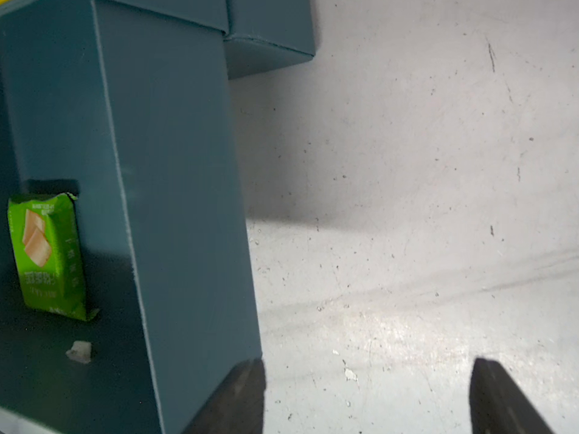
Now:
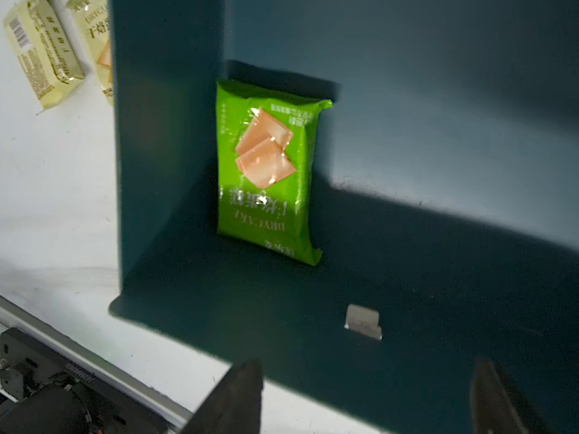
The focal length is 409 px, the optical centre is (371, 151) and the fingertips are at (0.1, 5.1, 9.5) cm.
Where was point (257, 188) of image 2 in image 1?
[39, 267]
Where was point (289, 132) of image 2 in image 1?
[43, 221]
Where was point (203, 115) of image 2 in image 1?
[0, 225]
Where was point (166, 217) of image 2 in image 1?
out of view
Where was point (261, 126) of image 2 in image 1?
[31, 221]
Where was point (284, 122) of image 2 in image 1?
[40, 214]
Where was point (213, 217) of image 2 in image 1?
[21, 296]
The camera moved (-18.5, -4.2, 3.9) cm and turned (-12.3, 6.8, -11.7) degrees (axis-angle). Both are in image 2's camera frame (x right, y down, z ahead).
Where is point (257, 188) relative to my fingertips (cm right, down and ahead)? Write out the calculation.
Match in image 1: (39, 267)
Lens distortion: small
Corrected for the turn = (39, 267) rotated by (12.3, -6.8, 11.7) degrees = (-52, 104)
Shift in x = -52 − 257 = -309 px
Pixels from centre = -52 − 371 = -423 px
Depth = (focal length × move right − pixels from centre × move ahead) / shift = (409 × (-18.5) − (-423) × 3.9) / (-309) = (-7566.5 − (-1649.7)) / (-309) = -5916.8 / (-309) = 19.1 cm
Right of the camera = (x − centre x) × depth / focal length = (257 − 371) × 19.1 / 409 = -5.3 cm
Down from the camera = (y − centre y) × depth / focal length = (188 − 151) × 19.1 / 409 = 1.7 cm
From the fingertips = (right, down, depth) − fingertips = (-5.3, 1.7, 19.1) − (0.1, 5.1, 9.5) = (-5.4, -3.4, 9.6) cm
Between the fingers? no
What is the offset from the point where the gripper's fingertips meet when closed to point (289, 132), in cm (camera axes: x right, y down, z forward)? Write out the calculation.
Match in image 1: (43, 221)
Lens distortion: small
Corrected for the turn = (43, 221) rotated by (12.3, -6.8, 11.7) degrees = (-46, 55)
Shift in x = -46 − 289 = -335 px
Pixels from centre = -46 − 371 = -417 px
Depth = (focal length × move right − pixels from centre × move ahead) / shift = (409 × (-18.5) − (-417) × 3.9) / (-335) = (-7566.5 − (-1626.3)) / (-335) = -5940.2 / (-335) = 17.7 cm
Right of the camera = (x − centre x) × depth / focal length = (289 − 371) × 17.7 / 409 = -3.5 cm
Down from the camera = (y − centre y) × depth / focal length = (132 − 151) × 17.7 / 409 = -0.8 cm
From the fingertips = (right, down, depth) − fingertips = (-3.5, -0.8, 17.7) − (0.1, 5.1, 9.5) = (-3.6, -5.9, 8.2) cm
Between the fingers? no
